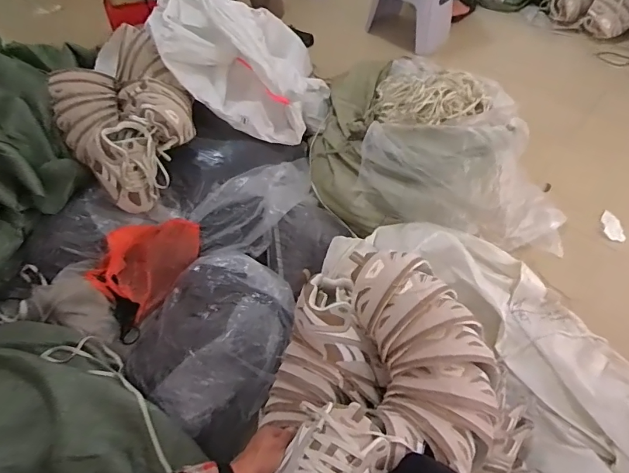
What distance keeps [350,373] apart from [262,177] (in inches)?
24.12

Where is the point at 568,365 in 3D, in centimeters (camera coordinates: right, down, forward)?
(56.3, 28.6, 89.8)

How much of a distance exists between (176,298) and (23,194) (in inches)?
17.41

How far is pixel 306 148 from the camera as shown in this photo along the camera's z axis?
1.270 meters

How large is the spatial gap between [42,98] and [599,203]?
1.601 metres

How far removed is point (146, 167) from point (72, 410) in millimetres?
552

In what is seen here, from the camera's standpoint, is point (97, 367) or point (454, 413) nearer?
point (454, 413)

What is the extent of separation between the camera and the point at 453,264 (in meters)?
0.969

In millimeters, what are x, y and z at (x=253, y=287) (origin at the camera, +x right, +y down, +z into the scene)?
(-138, 115, 913)

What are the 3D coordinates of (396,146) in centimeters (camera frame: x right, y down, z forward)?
(22.4, -24.8, 111.2)

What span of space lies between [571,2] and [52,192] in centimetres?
220.3

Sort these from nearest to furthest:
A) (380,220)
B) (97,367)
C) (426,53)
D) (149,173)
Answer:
(97,367) < (149,173) < (380,220) < (426,53)

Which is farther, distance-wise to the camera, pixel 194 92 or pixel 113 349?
pixel 194 92

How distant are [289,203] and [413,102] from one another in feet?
1.652

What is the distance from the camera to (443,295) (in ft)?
2.165

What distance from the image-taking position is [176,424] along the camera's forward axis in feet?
2.409

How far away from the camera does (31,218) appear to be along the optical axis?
3.212 ft

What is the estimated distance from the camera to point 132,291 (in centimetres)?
90.7

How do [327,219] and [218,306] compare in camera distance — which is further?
[327,219]

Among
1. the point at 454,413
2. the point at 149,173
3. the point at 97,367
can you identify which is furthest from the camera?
the point at 149,173

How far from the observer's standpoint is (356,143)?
1182mm

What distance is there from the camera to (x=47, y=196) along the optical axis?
0.999 meters

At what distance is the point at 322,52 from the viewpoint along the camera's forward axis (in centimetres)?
175.8
